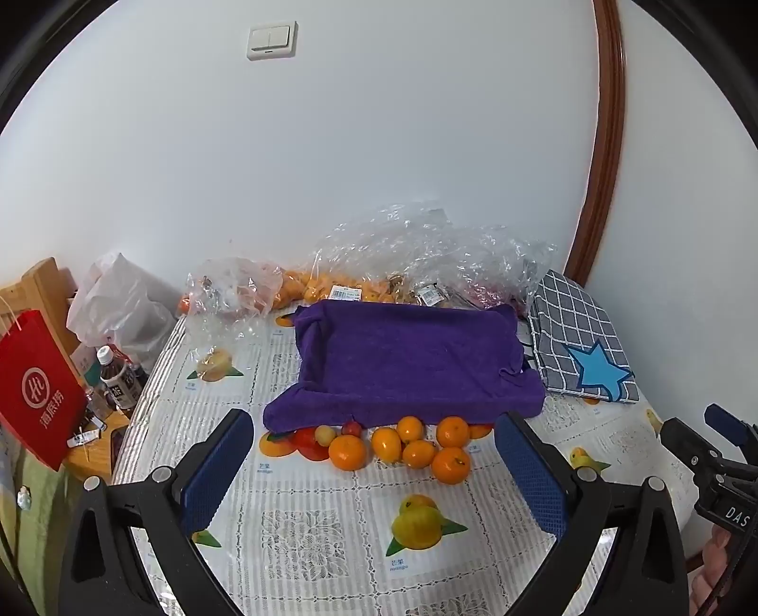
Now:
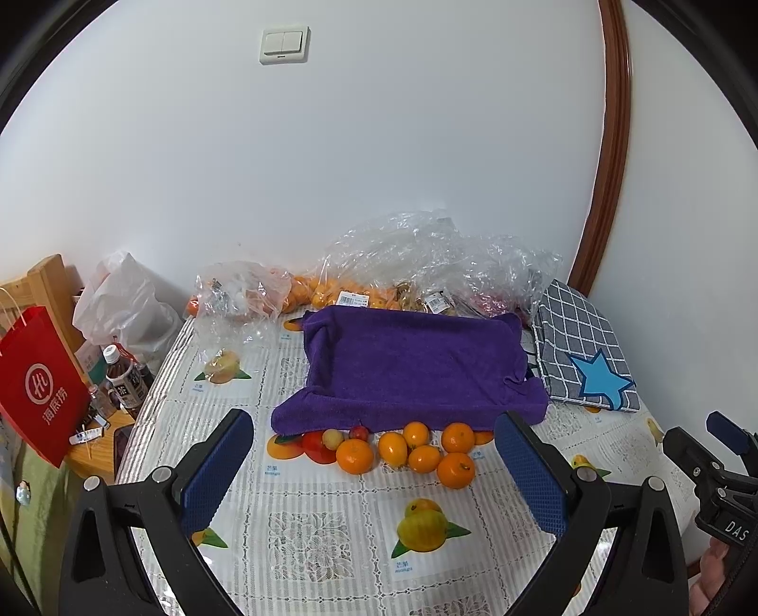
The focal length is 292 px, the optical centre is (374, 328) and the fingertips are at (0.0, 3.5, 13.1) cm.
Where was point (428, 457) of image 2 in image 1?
[422, 452]
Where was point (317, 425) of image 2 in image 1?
[309, 422]
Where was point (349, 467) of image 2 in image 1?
[342, 464]
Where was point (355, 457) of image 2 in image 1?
[347, 454]
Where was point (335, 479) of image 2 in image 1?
[328, 476]
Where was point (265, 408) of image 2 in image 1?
[257, 406]
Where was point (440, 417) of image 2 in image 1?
[434, 411]
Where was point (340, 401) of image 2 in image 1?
[333, 397]
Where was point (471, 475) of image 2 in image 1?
[467, 470]
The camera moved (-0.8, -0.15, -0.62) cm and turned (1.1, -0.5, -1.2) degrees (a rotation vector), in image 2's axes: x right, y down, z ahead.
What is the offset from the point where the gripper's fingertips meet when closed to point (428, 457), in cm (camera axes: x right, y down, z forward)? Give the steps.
In image 1: (422, 452)
Lens distortion: small
Corrected for the turn = (422, 452) rotated by (-1.1, 0.5, 1.2) degrees = (422, 460)
Disparity in x = 422 - 428 = -6 px, too small to triangulate
Depth ≈ 29.3 cm
Right of the camera ≈ 5.8 cm
Down from the camera ≈ 14.0 cm
From the fingertips = (right, down, depth) - fingertips = (5.8, 14.0, 29.3) - (0.0, 3.5, 13.1) = (5.8, 10.5, 16.2) cm
Would closing now pinch that exact spot? no
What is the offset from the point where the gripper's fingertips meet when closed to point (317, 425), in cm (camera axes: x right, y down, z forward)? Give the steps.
In image 1: (309, 422)
Lens distortion: small
Corrected for the turn = (309, 422) rotated by (-1.1, 0.5, 1.2) degrees = (309, 427)
Disparity in x = 309 - 317 = -8 px, too small to triangulate
Depth ≈ 33.2 cm
Right of the camera ≈ -6.8 cm
Down from the camera ≈ 11.6 cm
From the fingertips = (right, down, depth) - fingertips = (-6.8, 11.6, 33.2) - (0.0, 3.5, 13.1) = (-6.8, 8.1, 20.1) cm
Would closing now pinch that exact spot? no
